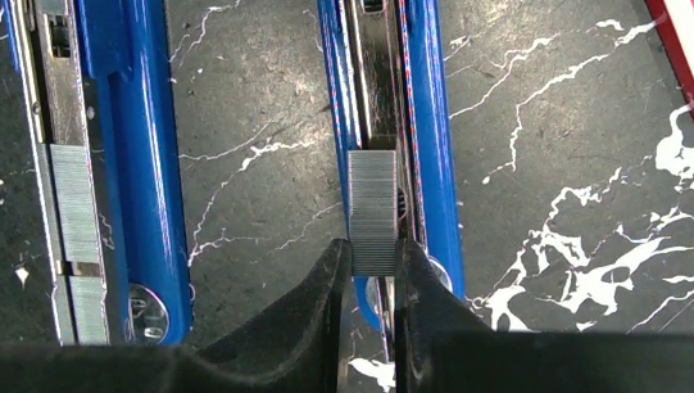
If I drew a straight line from pixel (347,114) to pixel (295,180), how long would it be? Give it in inches.

1.6 inches

If I drew a straight line from pixel (163,226) to pixel (489,203), how long would it be? Give it in inches.

4.1 inches

If I drew a straight line from pixel (208,39) to pixel (221,7), how long would it be? Give it in inches.

0.4 inches

Pixel (489,203) — depth? Give it in inches.

7.0 inches

Need depth of pixel (221,7) from the camera. Give it in inches.

6.5 inches

